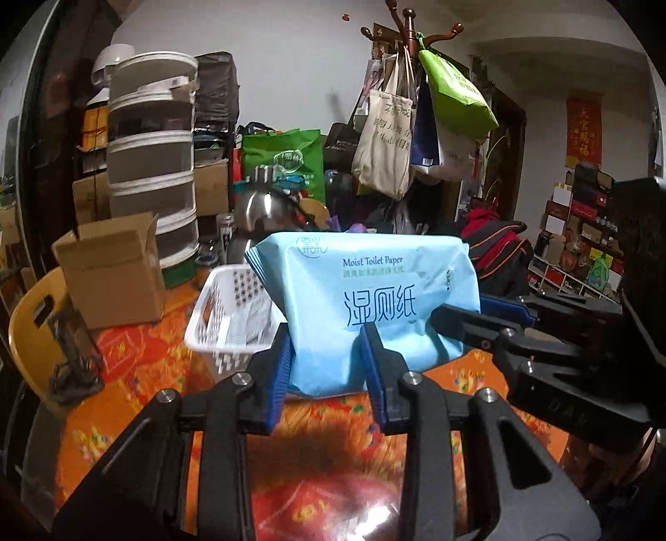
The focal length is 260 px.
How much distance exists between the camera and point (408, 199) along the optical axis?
3.503 ft

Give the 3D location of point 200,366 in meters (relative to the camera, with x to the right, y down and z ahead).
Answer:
(-0.214, 0.174, 0.378)

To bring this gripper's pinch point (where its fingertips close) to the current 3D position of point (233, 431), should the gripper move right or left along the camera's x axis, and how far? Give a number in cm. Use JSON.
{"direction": "left", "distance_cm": 2.4}

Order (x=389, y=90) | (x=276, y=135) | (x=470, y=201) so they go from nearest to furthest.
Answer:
1. (x=389, y=90)
2. (x=276, y=135)
3. (x=470, y=201)

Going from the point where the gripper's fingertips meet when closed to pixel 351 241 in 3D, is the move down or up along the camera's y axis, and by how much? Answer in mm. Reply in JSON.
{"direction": "up", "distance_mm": 46}

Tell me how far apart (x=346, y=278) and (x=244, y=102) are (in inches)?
59.31

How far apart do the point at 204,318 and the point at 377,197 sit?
1.119 metres

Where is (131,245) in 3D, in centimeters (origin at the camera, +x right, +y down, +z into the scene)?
(-34.7, -3.4, 36.2)

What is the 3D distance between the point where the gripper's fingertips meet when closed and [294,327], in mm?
27

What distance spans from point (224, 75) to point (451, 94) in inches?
34.72

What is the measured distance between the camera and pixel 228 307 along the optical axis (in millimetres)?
433

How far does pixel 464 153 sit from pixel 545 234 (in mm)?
2286

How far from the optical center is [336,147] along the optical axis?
4.378 ft

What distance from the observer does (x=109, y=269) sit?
35.0 centimetres

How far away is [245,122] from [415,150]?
96.3 centimetres

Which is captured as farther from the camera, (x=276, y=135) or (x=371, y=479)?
(x=276, y=135)

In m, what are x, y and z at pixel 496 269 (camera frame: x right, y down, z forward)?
(0.626, 0.020, 0.793)

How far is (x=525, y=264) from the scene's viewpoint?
0.744 meters

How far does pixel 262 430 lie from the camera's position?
0.204 feet

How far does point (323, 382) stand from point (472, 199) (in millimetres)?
2710

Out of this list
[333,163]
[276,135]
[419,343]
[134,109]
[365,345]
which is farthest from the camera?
[333,163]

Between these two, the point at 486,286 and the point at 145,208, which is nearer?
the point at 145,208

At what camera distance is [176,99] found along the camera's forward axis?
1.355 feet

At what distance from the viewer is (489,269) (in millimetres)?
821

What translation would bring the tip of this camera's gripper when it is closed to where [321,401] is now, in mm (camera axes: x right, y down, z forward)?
(-6, 161, 200)

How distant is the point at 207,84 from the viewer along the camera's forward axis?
0.780 m

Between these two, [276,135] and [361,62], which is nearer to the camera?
[276,135]
